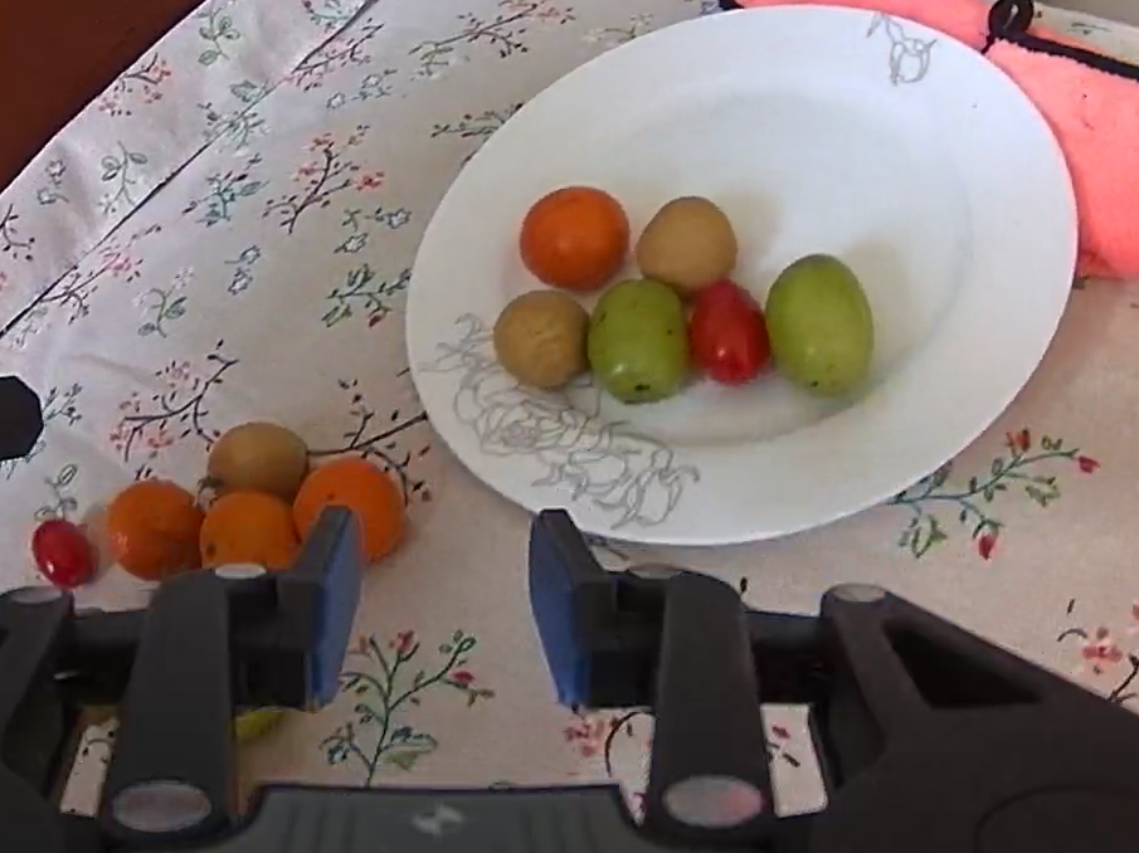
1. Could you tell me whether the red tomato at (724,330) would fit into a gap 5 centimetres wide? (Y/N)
Y
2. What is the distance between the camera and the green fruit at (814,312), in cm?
21.9 centimetres
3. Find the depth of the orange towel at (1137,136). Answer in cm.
21.1 centimetres
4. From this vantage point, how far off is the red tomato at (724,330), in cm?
23.6 centimetres
